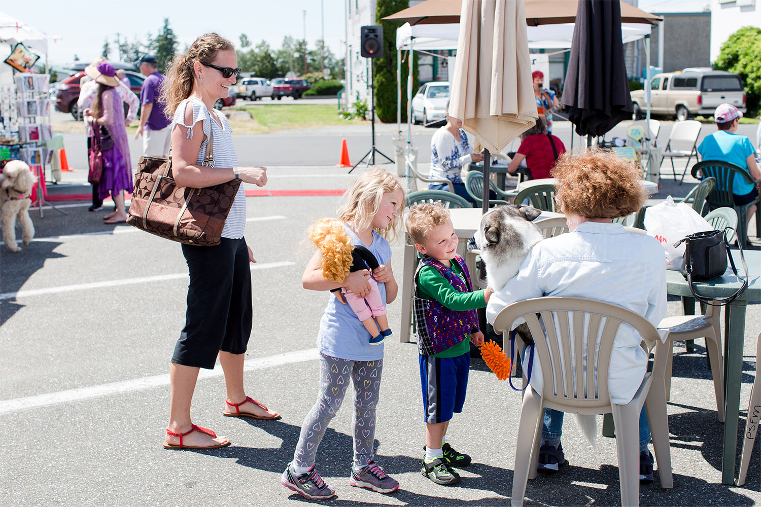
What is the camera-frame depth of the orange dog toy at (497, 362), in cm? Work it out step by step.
Edges: (482, 343), (509, 376)
Physical size parallel to the image plane ≈ 18.2 cm
Size in the image = sqrt((509 - 482)^2 + (376 - 343)^2) = 43 px
Focal length ≈ 680 px
Distance = focal length * physical size / size in the image = 680 * 18.2 / 43 = 287.8 cm
